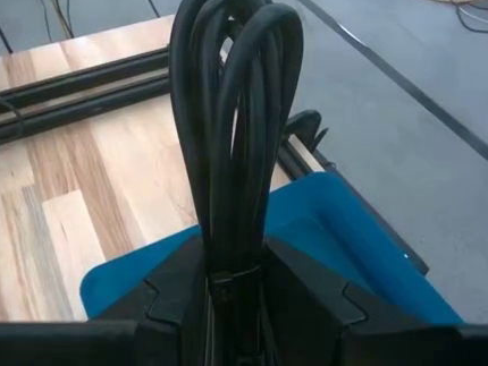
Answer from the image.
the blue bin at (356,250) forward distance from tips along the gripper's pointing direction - 8.8 in
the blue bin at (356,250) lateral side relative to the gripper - right
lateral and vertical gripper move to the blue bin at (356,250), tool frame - 5.8 in right / 5.3 in down
